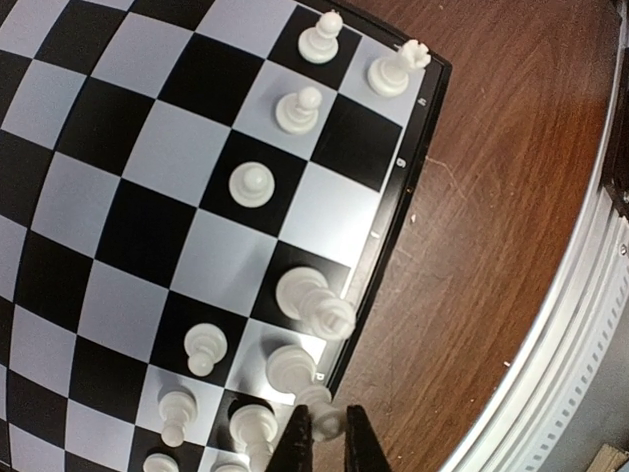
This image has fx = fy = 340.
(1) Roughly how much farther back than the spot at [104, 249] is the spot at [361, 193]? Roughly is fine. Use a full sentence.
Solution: The distance from the camera to the spot at [361, 193] minus the distance to the spot at [104, 249] comes out to 23 millimeters.
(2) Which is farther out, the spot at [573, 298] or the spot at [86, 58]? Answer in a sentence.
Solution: Of the spot at [573, 298] and the spot at [86, 58], the more distant from the viewpoint is the spot at [573, 298].
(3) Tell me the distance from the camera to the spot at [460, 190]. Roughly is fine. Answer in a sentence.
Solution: The spot at [460, 190] has a depth from the camera of 163 millimeters.
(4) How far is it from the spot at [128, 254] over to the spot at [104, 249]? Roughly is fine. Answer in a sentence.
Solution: The actual distance between the spot at [128, 254] and the spot at [104, 249] is close to 10 millimeters.
